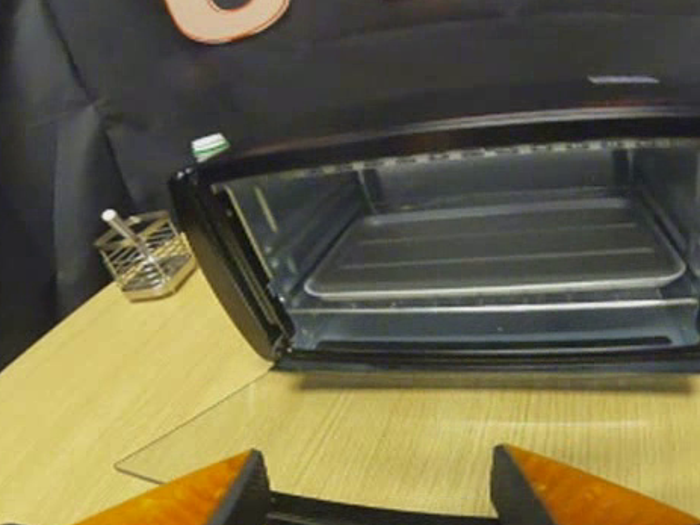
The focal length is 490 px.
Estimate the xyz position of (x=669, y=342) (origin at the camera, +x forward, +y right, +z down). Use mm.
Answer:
(231, 181, 51)

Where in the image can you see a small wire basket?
(145, 253)

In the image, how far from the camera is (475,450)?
25.7 cm

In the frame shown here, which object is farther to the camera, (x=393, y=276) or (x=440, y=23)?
(x=440, y=23)

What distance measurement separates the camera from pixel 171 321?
1.741ft

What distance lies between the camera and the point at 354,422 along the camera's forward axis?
307 millimetres

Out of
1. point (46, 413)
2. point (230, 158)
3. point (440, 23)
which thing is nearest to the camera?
point (230, 158)

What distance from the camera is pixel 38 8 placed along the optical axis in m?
0.676

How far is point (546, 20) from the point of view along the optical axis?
52.1cm

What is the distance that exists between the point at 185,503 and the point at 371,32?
67.8 centimetres

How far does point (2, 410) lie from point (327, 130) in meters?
0.496

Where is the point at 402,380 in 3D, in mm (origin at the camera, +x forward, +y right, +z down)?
(334, 37, 95)

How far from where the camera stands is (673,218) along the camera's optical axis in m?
0.263

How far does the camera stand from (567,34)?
0.521m

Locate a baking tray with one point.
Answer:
(493, 253)

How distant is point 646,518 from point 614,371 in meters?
0.187

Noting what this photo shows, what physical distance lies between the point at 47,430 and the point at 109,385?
0.088 meters

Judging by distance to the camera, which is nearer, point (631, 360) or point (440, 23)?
point (631, 360)

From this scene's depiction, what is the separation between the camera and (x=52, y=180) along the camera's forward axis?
830 mm
